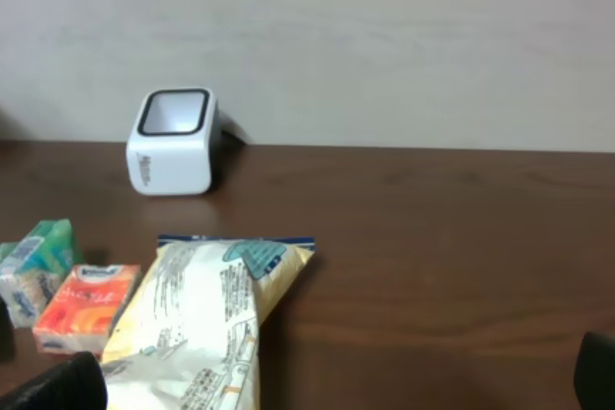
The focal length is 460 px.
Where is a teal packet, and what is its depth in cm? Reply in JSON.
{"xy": [30, 274], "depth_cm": 32.3}
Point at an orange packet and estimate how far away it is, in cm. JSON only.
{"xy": [71, 328], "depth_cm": 30.1}
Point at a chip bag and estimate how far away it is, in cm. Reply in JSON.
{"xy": [180, 355], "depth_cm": 26.4}
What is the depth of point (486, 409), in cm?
27.4
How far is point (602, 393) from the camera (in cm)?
8.1
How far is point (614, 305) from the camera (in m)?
0.347
